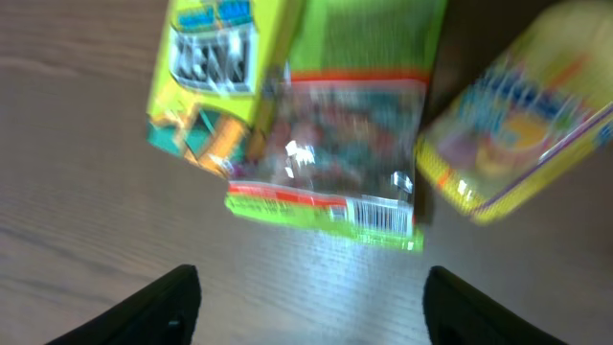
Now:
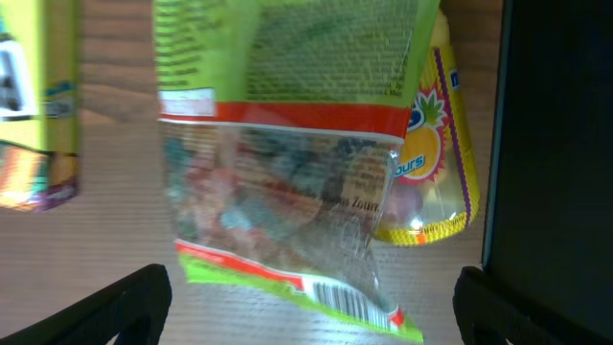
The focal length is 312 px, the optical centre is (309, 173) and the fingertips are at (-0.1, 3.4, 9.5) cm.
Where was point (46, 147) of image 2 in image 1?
[252, 122]
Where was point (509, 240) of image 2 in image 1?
out of view
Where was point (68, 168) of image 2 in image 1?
[259, 143]
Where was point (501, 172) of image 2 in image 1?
out of view
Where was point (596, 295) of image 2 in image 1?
out of view
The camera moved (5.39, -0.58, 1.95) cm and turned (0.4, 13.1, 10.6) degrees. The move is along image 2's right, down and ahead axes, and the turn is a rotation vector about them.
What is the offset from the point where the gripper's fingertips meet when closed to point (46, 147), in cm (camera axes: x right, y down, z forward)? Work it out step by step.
In image 1: (252, 122)
Lens distortion: small
Without the rotation = (252, 122) rotated by (-0.4, -13.1, -10.6) degrees = (165, 140)
Disparity in x = 165 - 46 = 119 px
Pixels from centre = 165 - 309 = -144 px
Depth = (focal length * move right - pixels from centre * move ahead) / disparity = (312 * 5.39 - (-144) * 1.95) / 119 = (1681.68 - (-280.8)) / 119 = 1962.48 / 119 = 16.5 cm
Right of the camera ~ -14.1 cm
Down from the camera ~ -1.4 cm
From the fingertips = (right, down, depth) - fingertips = (-14.1, -1.4, 16.5) - (-0.1, 3.4, 9.5) = (-14.0, -4.8, 7.0) cm
Between the fingers? no
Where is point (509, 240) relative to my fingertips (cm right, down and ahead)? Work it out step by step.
In image 1: out of view, so can't triangulate
Estimated depth ~ 16.0 cm
Right of the camera ~ 10.4 cm
Down from the camera ~ 3.5 cm
From the fingertips = (right, down, depth) - fingertips = (10.4, 3.5, 16.0) - (-0.1, 3.4, 9.5) = (10.5, 0.1, 6.5) cm
Between the fingers? no
